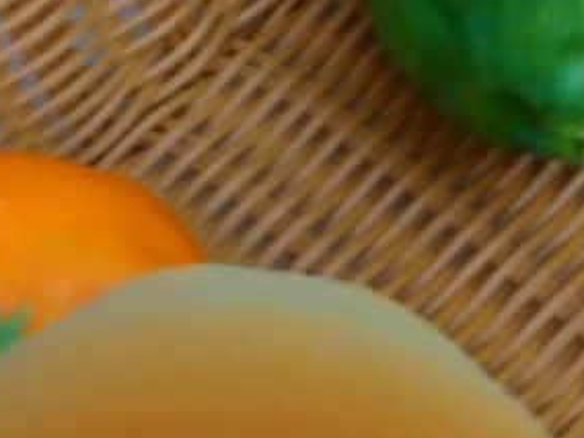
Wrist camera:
distance camera pixel column 181, row 87 Answer: 26.5 cm
From the camera, how far is pixel column 379, row 276? Answer: 25.2 cm
If you measured straight from pixel column 365, row 85 to pixel column 181, row 87 with a ruler, what would you get? Answer: 3.8 cm
Distance from pixel column 379, row 276 to pixel column 282, row 256? Answer: 2.0 cm
how far away is pixel column 268, row 97 from the camera in this shot Answer: 26.4 cm
What distance is there between pixel column 268, row 97 and pixel column 278, row 194? Answer: 2.1 cm
